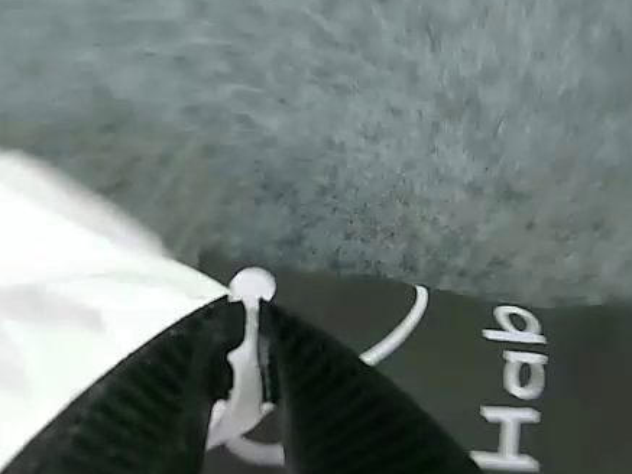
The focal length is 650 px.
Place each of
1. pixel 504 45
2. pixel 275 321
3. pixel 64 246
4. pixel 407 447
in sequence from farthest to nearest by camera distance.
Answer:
1. pixel 504 45
2. pixel 64 246
3. pixel 275 321
4. pixel 407 447

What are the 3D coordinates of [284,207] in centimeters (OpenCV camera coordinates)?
(-0.9, -0.9, 19.4)

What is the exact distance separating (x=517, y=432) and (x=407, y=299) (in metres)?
0.05

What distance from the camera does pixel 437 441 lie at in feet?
0.31

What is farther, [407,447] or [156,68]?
[156,68]

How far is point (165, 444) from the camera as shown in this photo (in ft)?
0.31

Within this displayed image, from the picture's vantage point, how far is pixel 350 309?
0.608 ft

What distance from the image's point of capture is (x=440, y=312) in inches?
7.46

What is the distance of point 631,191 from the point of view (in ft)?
0.71

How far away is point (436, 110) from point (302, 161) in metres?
0.04

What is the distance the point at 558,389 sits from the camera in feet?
0.64

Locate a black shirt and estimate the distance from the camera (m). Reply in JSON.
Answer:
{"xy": [518, 470], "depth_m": 0.189}

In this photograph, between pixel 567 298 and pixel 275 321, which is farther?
pixel 567 298

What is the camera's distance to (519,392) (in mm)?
190

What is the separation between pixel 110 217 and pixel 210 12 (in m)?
0.07

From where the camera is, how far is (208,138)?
0.19 metres

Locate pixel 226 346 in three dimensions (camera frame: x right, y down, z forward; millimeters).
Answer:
(-17, 20, 122)

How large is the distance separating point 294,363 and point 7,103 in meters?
0.12
